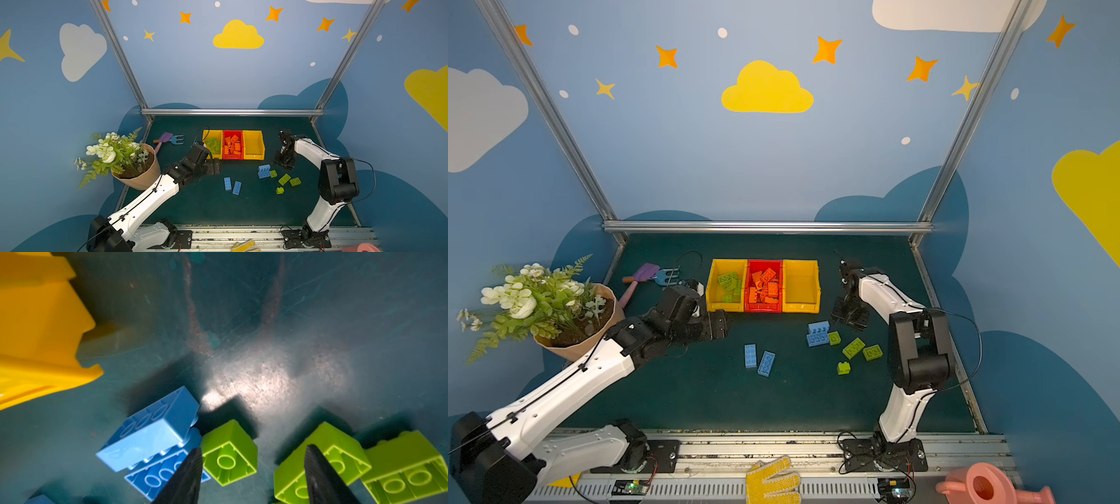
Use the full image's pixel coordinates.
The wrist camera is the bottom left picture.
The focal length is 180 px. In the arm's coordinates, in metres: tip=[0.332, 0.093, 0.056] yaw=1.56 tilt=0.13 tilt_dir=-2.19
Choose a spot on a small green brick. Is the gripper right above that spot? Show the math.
Small green brick: at (229, 454)
Going straight down, the gripper lands at: (250, 403)
Gap right in the image ≈ -0.013 m
Gap up in the image ≈ -0.023 m
Image right, in the arm's axes = (cos(yaw), sin(yaw)) = (cos(1.56), sin(1.56)) = (0.011, 1.000)
Image up, in the arm's axes = (-sin(yaw), cos(yaw)) = (-1.000, 0.011)
Move = gap right × image right + gap up × image up = -0.013 × (0.011, 1.000) + (-0.023) × (-1.000, 0.011) = (0.023, -0.013) m
New position = tip + move = (0.332, 0.093) + (0.023, -0.013) = (0.355, 0.080) m
Length of the move = √(0.023² + (-0.013)²) = 0.026 m
Lined up (within 0.02 m)? 0.026 ≥ 0.02, so no
